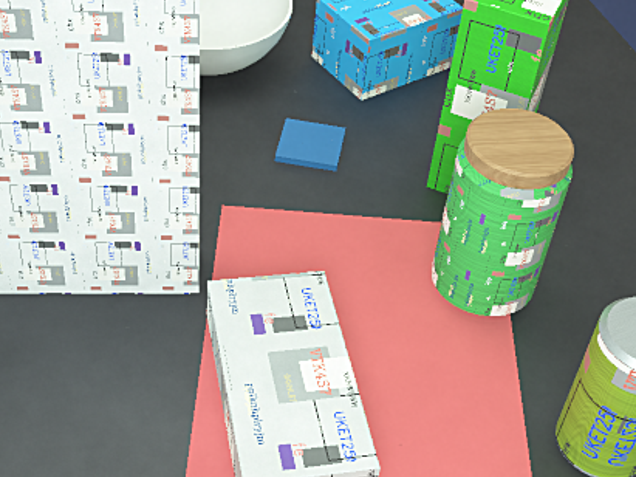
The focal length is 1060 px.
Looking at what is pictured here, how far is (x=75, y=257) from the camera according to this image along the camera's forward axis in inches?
30.80

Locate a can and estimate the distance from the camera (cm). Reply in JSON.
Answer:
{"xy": [627, 386], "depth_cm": 65.5}

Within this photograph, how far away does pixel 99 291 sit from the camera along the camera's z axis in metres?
0.809

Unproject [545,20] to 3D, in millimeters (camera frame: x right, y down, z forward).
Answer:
(168, -160, 789)

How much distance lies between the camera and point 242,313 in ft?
2.468

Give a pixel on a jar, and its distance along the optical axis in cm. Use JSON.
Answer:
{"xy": [502, 211], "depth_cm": 74.2}

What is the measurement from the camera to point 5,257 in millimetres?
777

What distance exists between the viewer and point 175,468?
0.704m

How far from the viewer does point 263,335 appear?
2.426ft

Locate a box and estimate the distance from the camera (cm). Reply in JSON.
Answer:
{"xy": [499, 51], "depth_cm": 81.8}

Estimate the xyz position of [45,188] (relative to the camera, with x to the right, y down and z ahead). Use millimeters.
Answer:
(-187, -35, 734)

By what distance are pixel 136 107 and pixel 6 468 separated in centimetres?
25.1

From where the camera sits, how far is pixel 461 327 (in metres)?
0.812

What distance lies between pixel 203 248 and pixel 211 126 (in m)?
0.158

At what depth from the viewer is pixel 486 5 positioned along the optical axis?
2.620 ft
